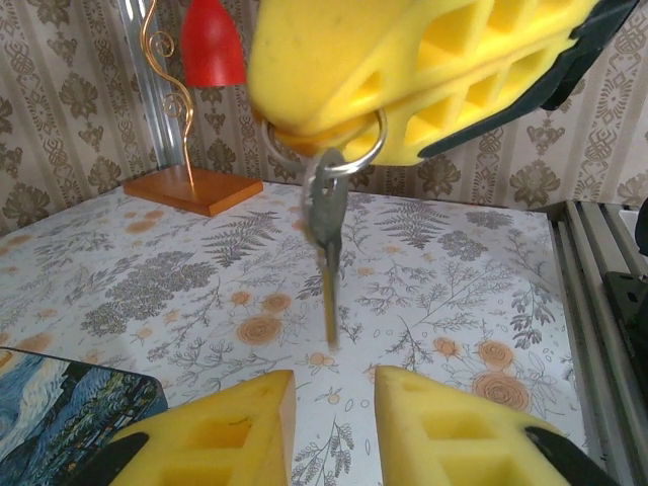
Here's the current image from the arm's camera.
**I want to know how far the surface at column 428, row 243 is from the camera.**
48.8 centimetres

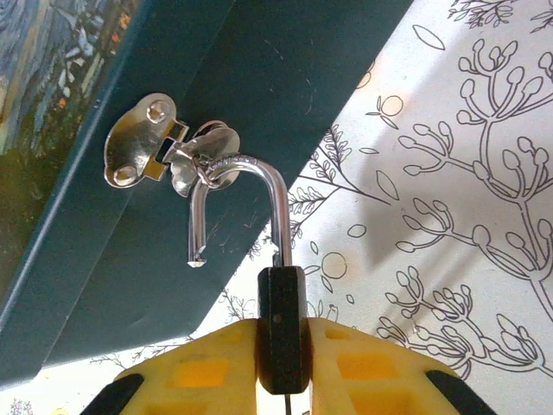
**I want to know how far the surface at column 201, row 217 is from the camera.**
8.8 centimetres

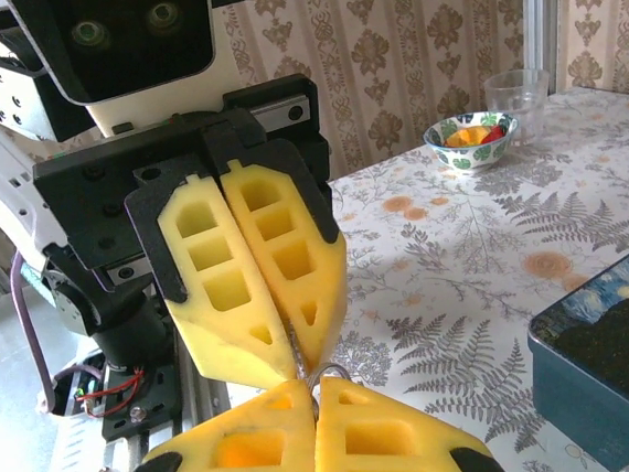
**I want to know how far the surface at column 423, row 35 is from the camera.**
73.7 centimetres

